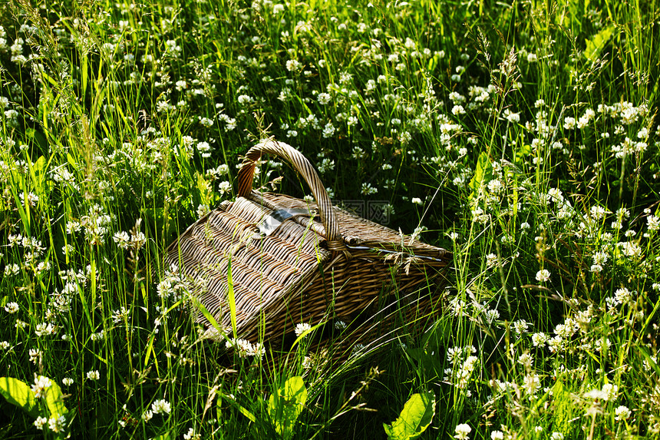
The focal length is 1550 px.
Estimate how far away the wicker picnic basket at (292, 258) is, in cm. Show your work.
Edges: (238, 172), (436, 305)
Actual span ≈ 30.9 cm
Span in pixels = √((436 - 238)² + (305 - 172)²) = 239 px
Distance = focal length × actual span / span in pixels = 1550 × 30.9 / 239 = 200.4 cm
